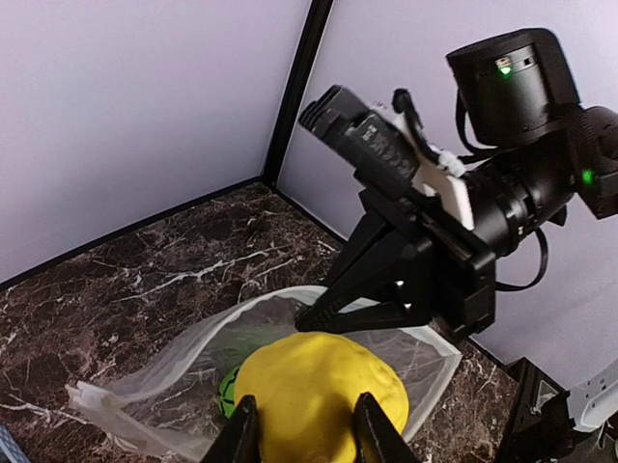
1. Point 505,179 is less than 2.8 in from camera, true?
Nope
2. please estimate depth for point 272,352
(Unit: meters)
0.123 m
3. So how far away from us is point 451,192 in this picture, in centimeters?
14.6 cm
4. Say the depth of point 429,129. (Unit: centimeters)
55.0 cm
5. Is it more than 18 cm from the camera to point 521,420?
Yep
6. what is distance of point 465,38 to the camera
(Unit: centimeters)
44.2 cm
